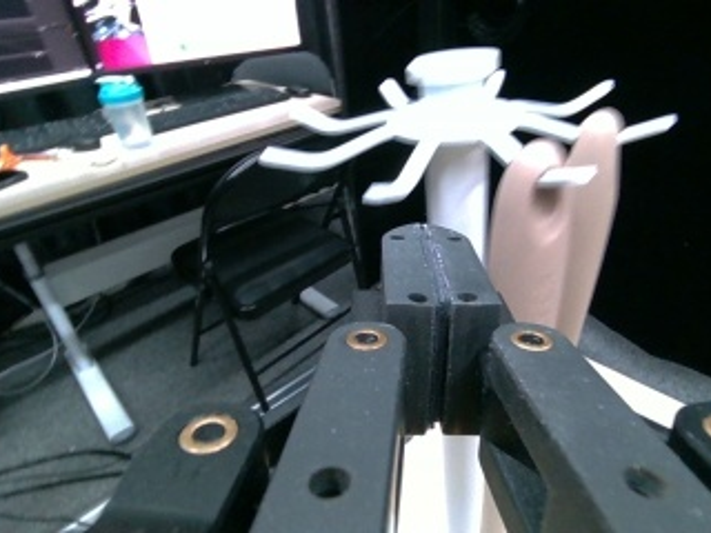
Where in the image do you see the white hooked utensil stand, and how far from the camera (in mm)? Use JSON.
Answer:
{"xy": [458, 123], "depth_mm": 134}

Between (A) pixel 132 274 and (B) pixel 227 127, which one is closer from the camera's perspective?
(B) pixel 227 127

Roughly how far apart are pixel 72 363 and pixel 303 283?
886 millimetres

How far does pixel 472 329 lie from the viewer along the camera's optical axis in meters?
0.084

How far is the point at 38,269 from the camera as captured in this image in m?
1.449

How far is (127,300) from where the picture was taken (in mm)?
2008

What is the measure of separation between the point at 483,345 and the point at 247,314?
45.45 inches

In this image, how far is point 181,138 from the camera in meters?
1.270

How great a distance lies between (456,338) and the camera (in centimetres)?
8.5

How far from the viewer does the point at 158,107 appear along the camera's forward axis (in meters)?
1.513

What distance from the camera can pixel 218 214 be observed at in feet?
3.480

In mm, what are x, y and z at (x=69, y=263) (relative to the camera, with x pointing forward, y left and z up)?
(1533, 871, 10)

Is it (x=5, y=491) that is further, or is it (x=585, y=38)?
(x=5, y=491)

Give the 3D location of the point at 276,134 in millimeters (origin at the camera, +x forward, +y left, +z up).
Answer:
(1317, 210, 356)

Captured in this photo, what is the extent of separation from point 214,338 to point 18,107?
2.934ft

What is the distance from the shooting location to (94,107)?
1490mm

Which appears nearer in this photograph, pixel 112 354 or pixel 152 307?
pixel 112 354

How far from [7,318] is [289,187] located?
4.305 ft
